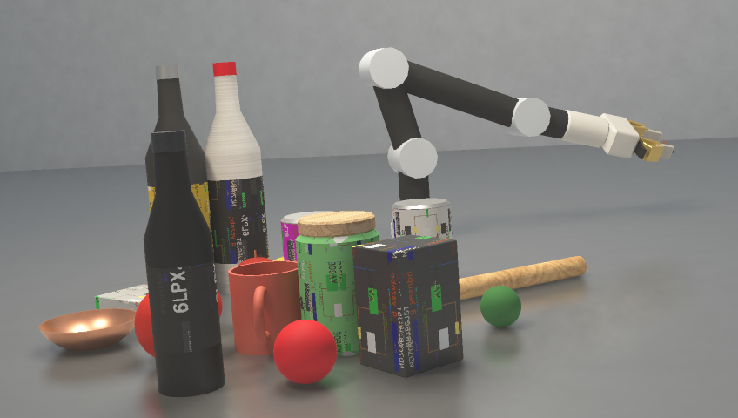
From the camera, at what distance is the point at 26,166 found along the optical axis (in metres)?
3.99

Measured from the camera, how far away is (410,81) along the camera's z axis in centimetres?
152.1

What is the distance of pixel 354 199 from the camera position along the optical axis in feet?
7.20

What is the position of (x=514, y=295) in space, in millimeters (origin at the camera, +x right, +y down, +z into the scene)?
(151, 89, 988)

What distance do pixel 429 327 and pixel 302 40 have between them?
284.3 centimetres

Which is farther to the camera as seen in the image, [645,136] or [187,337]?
[645,136]

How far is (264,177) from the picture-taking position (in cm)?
292.7

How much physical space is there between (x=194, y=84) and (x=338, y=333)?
2951mm

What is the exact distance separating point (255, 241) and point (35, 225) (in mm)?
1055

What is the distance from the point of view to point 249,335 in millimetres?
955

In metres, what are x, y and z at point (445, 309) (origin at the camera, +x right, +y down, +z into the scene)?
(0.070, 0.092, 0.875)

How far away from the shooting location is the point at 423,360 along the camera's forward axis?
2.825ft

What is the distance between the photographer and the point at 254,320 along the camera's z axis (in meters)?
0.91

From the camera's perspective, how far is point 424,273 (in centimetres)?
85.6

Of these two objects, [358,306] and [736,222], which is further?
[736,222]

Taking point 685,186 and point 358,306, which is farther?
point 685,186

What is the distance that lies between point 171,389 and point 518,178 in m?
1.67

